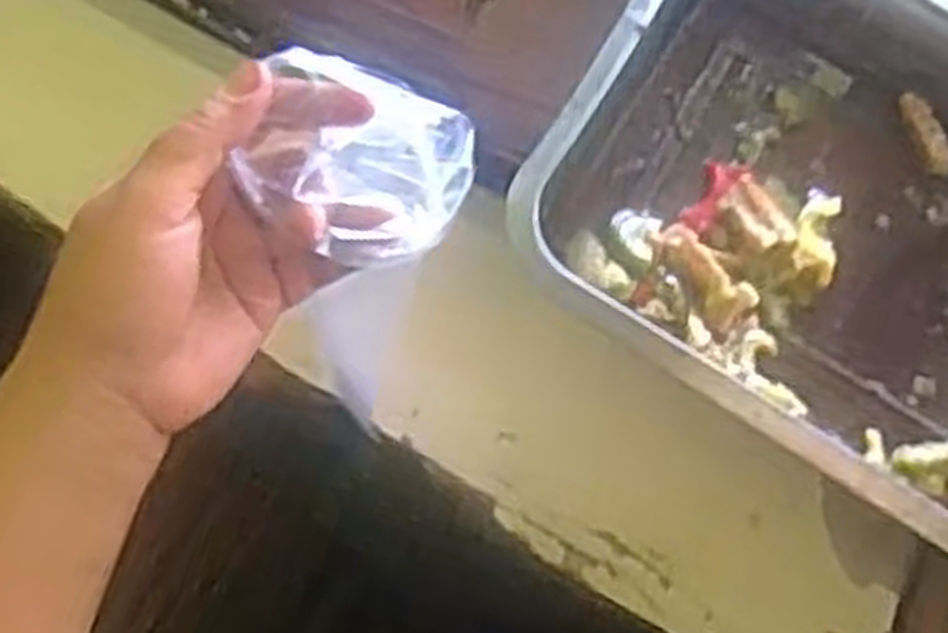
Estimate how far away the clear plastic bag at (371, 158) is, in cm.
38.8
